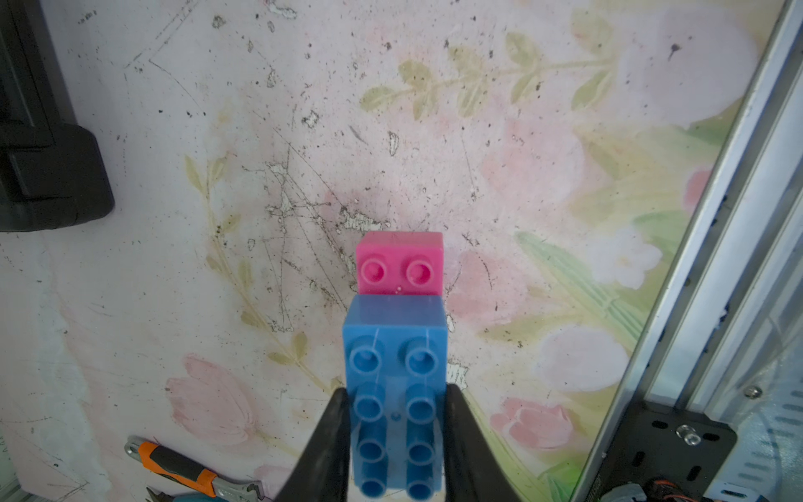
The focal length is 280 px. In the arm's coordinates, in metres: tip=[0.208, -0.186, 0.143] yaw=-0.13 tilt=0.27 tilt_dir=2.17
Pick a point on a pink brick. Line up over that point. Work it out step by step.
Pink brick: pixel (400, 258)
Spot straight below the gripper: (396, 403)
Offset right in the picture: about -0.002 m
Offset up in the picture: about 0.043 m
Picture right, in the arm's axes = (cos(yaw), sin(yaw)) = (cos(-0.13), sin(-0.13)) = (0.992, -0.130)
Picture up, in the arm's axes = (-sin(yaw), cos(yaw)) = (0.130, 0.992)
Move = offset right * picture right + offset up * picture up = -0.002 * (0.992, -0.130) + 0.043 * (0.130, 0.992) = (0.004, 0.043) m
New position = tip + move = (0.208, -0.186) + (0.004, 0.043) = (0.212, -0.143) m
Distance to move = sqrt(0.004^2 + 0.043^2) = 0.043 m
Lined up before the move (within 0.02 m)? 0.043 >= 0.02, so no
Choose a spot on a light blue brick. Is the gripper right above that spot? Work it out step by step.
Light blue brick: pixel (394, 328)
Spot straight below the gripper: (396, 403)
Offset right in the picture: about 0.000 m
Offset up in the picture: about 0.030 m
Picture right, in the arm's axes = (cos(yaw), sin(yaw)) = (cos(-0.13), sin(-0.13)) = (0.992, -0.130)
Picture up, in the arm's axes = (-sin(yaw), cos(yaw)) = (0.130, 0.992)
Move = offset right * picture right + offset up * picture up = 0.000 * (0.992, -0.130) + 0.030 * (0.130, 0.992) = (0.004, 0.030) m
New position = tip + move = (0.208, -0.186) + (0.004, 0.030) = (0.212, -0.156) m
Distance to move = sqrt(0.004^2 + 0.030^2) = 0.030 m
Lined up (within 0.02 m)? 0.030 >= 0.02, so no
